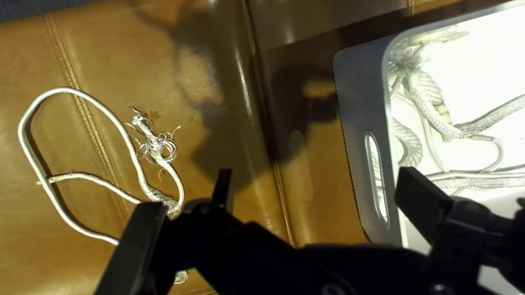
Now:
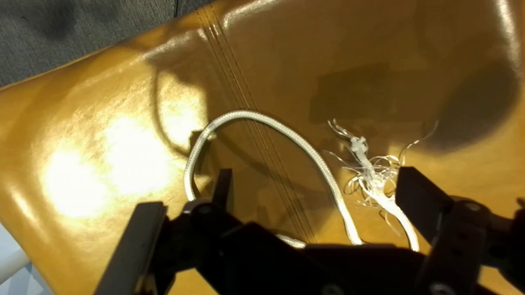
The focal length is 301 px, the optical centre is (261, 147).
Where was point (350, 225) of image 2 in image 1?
[141, 176]
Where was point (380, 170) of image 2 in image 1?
[162, 142]
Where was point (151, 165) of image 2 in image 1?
out of view
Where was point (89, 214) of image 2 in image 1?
out of view
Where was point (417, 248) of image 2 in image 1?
[183, 196]
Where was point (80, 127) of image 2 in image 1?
out of view
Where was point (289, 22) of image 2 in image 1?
[106, 35]
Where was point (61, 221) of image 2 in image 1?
out of view
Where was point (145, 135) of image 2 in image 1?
out of view
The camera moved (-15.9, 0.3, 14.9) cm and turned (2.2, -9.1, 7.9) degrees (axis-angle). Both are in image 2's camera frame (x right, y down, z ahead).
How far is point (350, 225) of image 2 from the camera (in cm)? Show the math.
Match in image 1: (141, 176)
Lens distortion: small
Without the rotation = (141, 176) rotated by (-2.2, 9.1, -7.9) degrees = (198, 198)
Disparity in x = 198 - 350 = -152 px
Pixels from centre = 198 - 261 = -63 px
Depth = (focal length × move right - pixels from centre × move ahead) / disparity = (301 × (-15.9) - (-63) × 14.9) / (-152) = (-4785.9 - (-938.7)) / (-152) = -3847.2 / (-152) = 25.3 cm
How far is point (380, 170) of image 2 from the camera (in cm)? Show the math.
Match in image 1: (162, 142)
Lens distortion: small
Without the rotation = (162, 142) rotated by (-2.2, 9.1, -7.9) degrees = (214, 163)
Disparity in x = 214 - 380 = -166 px
Pixels from centre = 214 - 261 = -47 px
Depth = (focal length × move right - pixels from centre × move ahead) / disparity = (301 × (-15.9) - (-47) × 14.9) / (-166) = (-4785.9 - (-700.3)) / (-166) = -4085.6 / (-166) = 24.6 cm
